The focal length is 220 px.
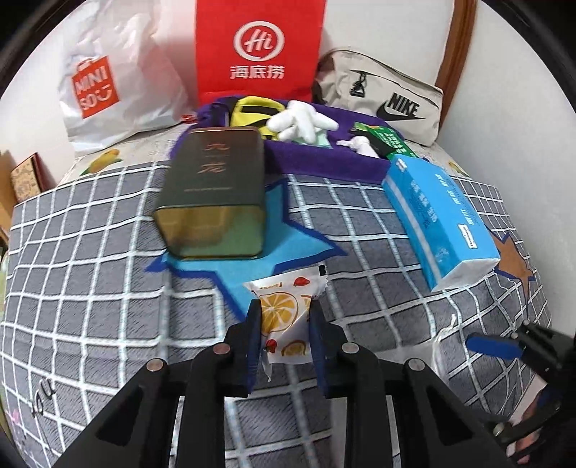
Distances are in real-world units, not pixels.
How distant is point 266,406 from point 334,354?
75 mm

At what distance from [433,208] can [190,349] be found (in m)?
0.23

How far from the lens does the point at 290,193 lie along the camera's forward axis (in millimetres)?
228

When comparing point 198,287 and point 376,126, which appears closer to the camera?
point 198,287

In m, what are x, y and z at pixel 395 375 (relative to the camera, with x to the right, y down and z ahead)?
(0.041, 0.046, 0.065)

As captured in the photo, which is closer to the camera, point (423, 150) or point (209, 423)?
point (209, 423)

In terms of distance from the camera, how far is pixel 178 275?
161mm

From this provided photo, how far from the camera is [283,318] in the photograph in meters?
0.11

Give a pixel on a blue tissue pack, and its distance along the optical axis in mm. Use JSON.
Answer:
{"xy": [439, 220], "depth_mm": 165}

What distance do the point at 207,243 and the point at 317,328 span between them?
10.5 centimetres

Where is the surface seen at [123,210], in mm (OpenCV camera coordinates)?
(-168, -41, 184)

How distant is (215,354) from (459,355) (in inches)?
8.26

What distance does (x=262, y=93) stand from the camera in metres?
0.34

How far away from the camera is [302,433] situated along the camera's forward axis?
104 mm

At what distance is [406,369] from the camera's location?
0.204ft

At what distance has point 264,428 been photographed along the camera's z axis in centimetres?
10.3

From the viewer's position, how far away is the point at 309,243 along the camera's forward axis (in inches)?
7.62

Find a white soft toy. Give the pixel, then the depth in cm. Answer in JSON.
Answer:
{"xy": [302, 121], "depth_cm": 25.5}

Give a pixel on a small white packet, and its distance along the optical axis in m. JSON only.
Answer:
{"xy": [284, 320], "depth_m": 0.112}

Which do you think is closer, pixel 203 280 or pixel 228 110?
pixel 203 280
